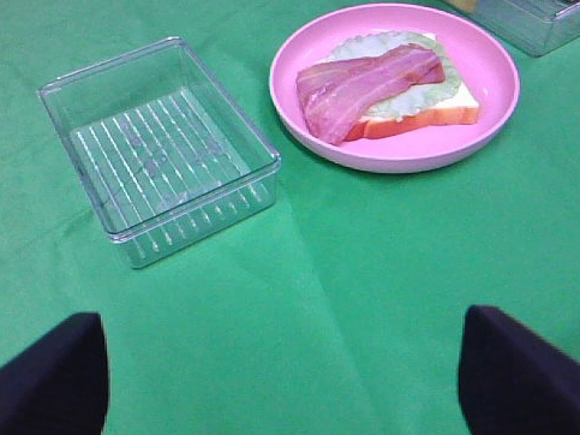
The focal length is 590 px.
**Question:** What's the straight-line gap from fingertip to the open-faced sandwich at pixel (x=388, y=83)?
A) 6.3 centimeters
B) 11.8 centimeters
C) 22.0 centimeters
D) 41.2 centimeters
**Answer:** D

